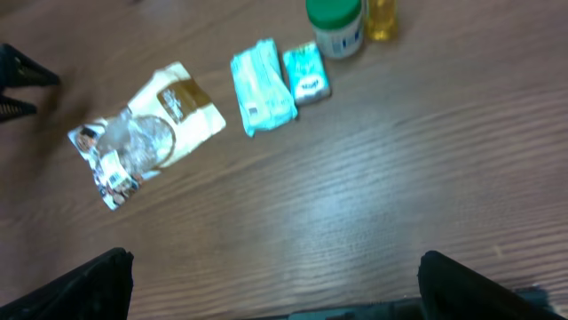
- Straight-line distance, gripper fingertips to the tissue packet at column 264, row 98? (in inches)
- 13.0 in.
